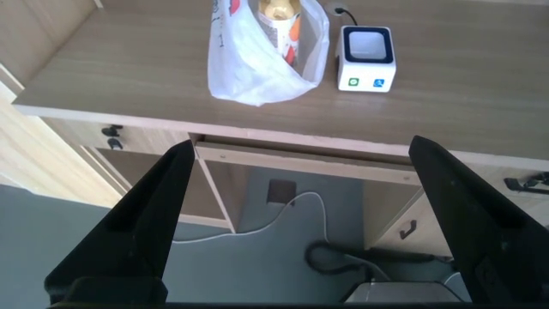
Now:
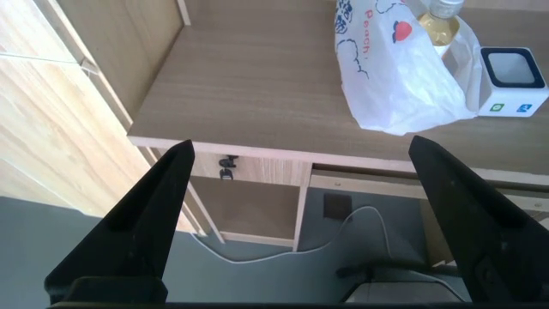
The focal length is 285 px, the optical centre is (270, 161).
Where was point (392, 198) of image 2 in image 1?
[336, 185]
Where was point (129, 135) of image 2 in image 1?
[13, 103]
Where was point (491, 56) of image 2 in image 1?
[352, 34]
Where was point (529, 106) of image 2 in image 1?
[382, 80]
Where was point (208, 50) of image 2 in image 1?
[112, 31]
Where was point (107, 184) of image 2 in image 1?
[37, 159]
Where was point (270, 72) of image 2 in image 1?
[162, 51]
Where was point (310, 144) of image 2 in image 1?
[175, 113]
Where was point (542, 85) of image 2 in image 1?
[390, 60]
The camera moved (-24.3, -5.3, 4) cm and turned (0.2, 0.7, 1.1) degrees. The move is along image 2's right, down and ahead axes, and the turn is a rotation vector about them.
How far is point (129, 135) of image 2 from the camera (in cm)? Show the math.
Match in image 1: (13, 103)
Lens distortion: small
With the camera's turn undone = (13, 103) rotated by (-0.2, -0.7, -1.1) degrees = (6, 108)
Shift in x = 6 - 129 = -123 px
Pixels from centre = 6 - 270 = -264 px
Depth = (focal length × move right - pixels from centre × move ahead) / shift = (285 × (-24.3) - (-264) × 4) / (-123) = (-6925.5 - (-1056)) / (-123) = -5869.5 / (-123) = 47.7 cm
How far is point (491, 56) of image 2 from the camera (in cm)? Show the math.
Match in image 1: (352, 34)
Lens distortion: small
With the camera's turn undone = (352, 34) rotated by (-0.2, -0.7, -1.1) degrees = (346, 34)
Shift in x = 346 - 491 = -145 px
Pixels from centre = 346 - 270 = 76 px
Depth = (focal length × move right - pixels from centre × move ahead) / shift = (285 × (-24.3) - 76 × 4) / (-145) = (-6925.5 - 304) / (-145) = -7229.5 / (-145) = 49.9 cm
